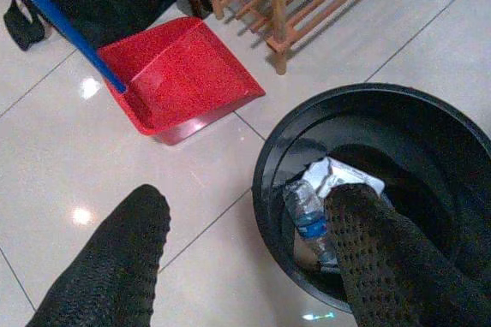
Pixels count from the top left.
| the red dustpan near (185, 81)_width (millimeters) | 261 |
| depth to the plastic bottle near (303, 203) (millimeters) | 619 |
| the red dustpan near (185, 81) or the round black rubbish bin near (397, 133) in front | round black rubbish bin |
